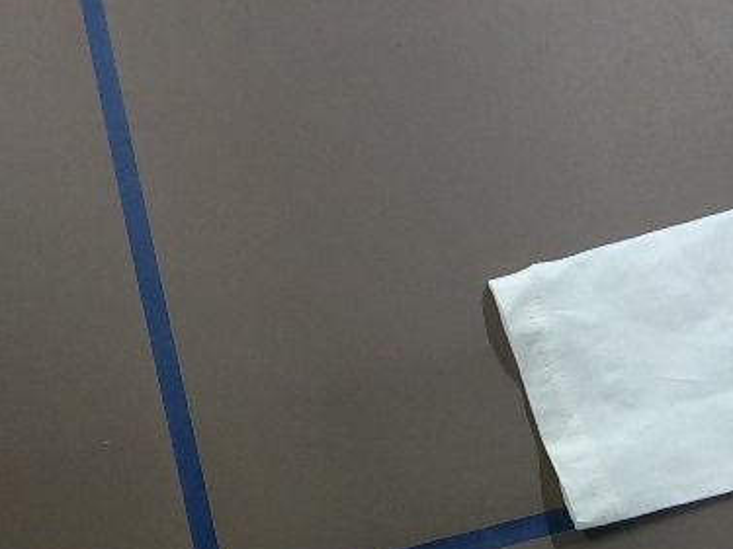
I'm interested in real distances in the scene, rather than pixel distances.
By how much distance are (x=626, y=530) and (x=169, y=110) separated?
280mm

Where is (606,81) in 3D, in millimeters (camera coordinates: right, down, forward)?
(116, -93, 445)

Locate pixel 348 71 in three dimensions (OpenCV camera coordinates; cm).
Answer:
(-0.8, -9.6, 43.8)

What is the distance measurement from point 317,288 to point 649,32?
0.208 m

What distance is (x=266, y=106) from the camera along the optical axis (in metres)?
0.430

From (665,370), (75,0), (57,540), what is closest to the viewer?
(57,540)

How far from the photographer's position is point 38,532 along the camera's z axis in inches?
14.72

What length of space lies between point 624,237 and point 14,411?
0.929ft

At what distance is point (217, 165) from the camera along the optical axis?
1.382ft

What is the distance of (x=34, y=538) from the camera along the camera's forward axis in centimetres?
37.3

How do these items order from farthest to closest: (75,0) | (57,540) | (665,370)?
(75,0), (665,370), (57,540)

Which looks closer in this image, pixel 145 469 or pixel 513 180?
pixel 145 469

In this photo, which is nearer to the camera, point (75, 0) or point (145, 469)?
point (145, 469)

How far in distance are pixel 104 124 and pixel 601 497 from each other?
0.278 meters

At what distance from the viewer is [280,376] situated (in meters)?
0.397

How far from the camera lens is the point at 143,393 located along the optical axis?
1.285 ft

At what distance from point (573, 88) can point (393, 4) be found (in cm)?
9.6

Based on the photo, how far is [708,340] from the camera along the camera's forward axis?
0.412 meters

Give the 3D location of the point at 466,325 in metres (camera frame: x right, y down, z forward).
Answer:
(0.045, 0.023, 0.409)

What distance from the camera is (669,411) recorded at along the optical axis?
1.320 feet

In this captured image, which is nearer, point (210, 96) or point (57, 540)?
point (57, 540)

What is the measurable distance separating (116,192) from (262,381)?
0.109 metres

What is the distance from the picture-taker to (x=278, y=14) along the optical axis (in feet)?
1.453
